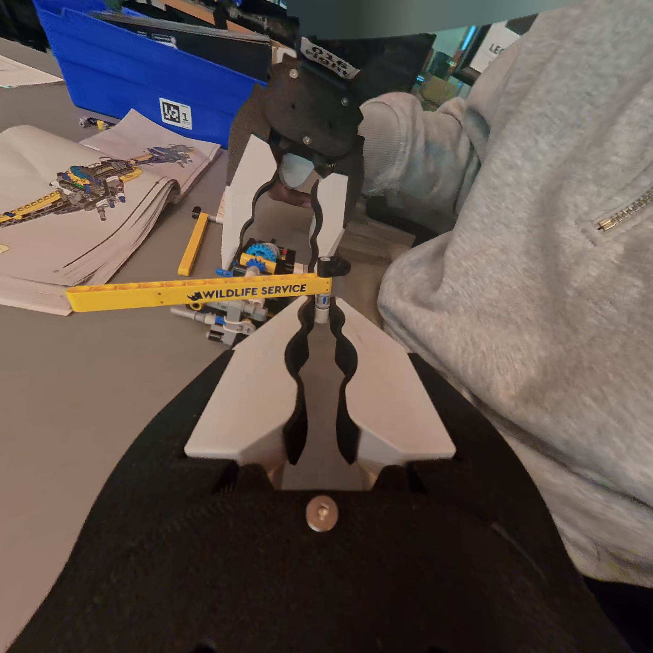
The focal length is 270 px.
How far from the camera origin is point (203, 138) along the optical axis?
43.3 centimetres

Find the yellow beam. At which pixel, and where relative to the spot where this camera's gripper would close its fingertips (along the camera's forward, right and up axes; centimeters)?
[198, 293], offset (-3.9, -5.3, -0.1)

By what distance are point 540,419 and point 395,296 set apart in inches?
5.42

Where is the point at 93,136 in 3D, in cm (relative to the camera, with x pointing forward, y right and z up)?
(33.4, -28.5, 23.2)

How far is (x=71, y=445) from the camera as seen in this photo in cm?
13.8

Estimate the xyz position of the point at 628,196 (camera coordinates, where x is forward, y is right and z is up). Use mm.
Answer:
(165, 181, 78)

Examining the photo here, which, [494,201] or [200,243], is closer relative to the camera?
[494,201]

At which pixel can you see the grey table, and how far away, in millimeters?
(88, 381), 159 millimeters

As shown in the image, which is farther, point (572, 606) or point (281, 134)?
point (281, 134)

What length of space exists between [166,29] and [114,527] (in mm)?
572

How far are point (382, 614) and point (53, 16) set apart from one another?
589 mm

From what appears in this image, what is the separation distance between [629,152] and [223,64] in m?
0.499

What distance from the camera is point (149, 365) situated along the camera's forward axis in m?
0.176

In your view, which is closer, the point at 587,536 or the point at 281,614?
the point at 281,614

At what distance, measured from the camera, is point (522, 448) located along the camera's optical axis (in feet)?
0.621

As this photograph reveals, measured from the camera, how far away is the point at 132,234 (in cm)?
24.4

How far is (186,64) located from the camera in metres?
0.363

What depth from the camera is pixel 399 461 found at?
6.4 centimetres

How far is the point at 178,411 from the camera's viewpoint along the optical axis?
74 mm
